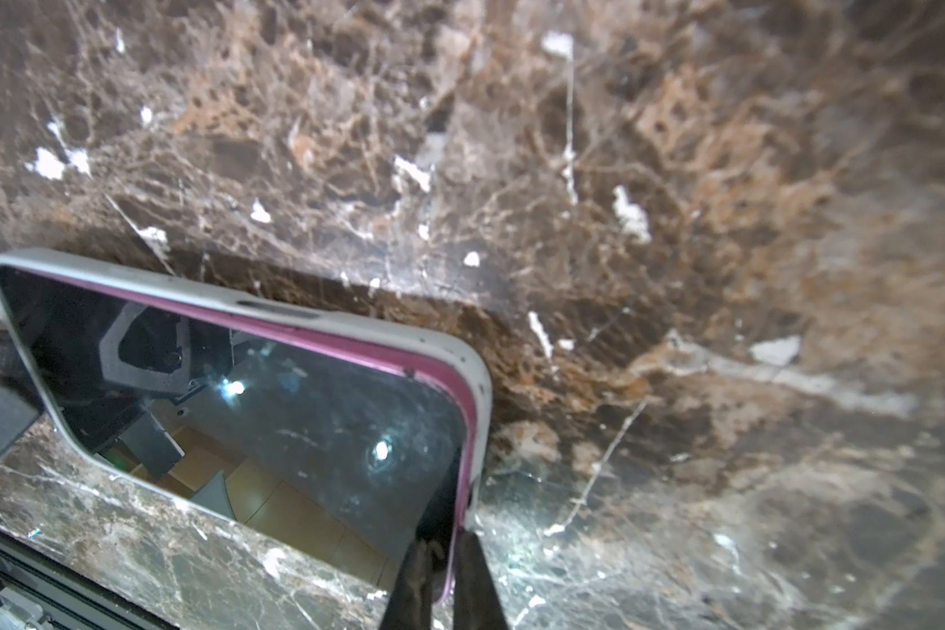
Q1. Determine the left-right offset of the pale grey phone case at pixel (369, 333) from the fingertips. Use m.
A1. Left: 0.015 m

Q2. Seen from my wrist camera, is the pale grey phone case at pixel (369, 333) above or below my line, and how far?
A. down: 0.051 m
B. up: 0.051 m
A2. B. up: 0.051 m

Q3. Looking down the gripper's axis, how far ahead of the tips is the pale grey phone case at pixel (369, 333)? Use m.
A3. 0.013 m

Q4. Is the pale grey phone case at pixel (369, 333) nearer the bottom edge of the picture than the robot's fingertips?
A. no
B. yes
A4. A. no

